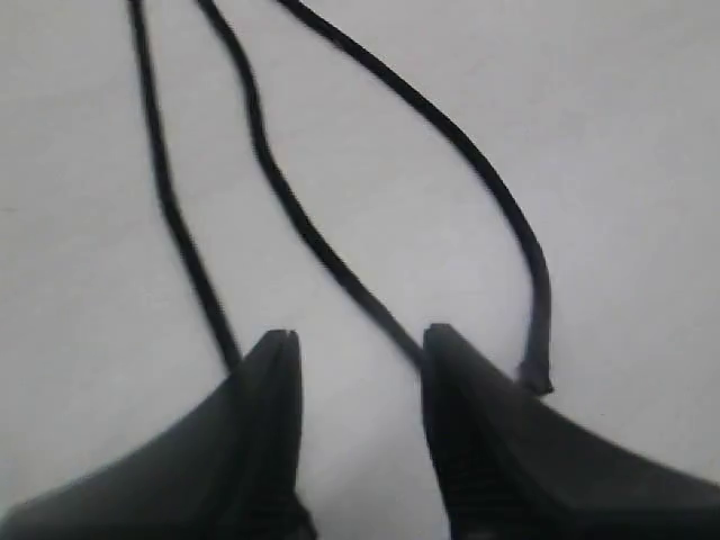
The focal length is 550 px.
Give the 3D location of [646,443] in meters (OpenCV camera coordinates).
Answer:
(0.114, 0.079, 0.222)

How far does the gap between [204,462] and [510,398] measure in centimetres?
4.5

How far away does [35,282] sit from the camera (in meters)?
0.229

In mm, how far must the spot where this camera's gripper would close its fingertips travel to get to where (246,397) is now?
39

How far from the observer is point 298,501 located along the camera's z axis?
20.4 cm

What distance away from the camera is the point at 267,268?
23.9 centimetres

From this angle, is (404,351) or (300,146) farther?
(300,146)

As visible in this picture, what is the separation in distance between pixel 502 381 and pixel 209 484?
49 millimetres

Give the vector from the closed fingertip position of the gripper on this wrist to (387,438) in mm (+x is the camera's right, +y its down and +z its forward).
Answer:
(10, 43, 95)

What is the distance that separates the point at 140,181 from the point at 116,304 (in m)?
0.058

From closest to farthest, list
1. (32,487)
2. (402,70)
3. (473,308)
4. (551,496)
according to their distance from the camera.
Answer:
(551,496), (32,487), (473,308), (402,70)

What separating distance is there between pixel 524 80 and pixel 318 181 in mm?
127

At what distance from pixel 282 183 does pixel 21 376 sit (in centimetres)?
12.9

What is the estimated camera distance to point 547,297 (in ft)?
0.803

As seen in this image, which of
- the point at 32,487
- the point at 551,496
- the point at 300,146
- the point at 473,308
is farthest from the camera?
the point at 300,146

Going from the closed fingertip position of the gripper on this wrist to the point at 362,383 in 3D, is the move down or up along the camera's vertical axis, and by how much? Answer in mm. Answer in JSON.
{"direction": "down", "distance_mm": 24}

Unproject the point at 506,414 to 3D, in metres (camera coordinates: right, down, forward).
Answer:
(0.021, 0.024, 0.079)

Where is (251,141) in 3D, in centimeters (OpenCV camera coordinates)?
(-5.1, -5.0, 26.6)

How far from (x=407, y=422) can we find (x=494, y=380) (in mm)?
136

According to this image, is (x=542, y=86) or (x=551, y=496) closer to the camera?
(x=551, y=496)

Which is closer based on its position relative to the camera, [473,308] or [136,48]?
[473,308]

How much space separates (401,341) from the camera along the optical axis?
0.231 m

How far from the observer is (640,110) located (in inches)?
11.54

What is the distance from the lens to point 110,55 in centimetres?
28.1

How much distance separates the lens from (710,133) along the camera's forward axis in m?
0.290

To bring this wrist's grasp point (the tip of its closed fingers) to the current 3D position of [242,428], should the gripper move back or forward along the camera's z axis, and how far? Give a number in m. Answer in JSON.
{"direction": "back", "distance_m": 0.040}

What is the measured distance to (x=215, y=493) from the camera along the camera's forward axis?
0.212 ft
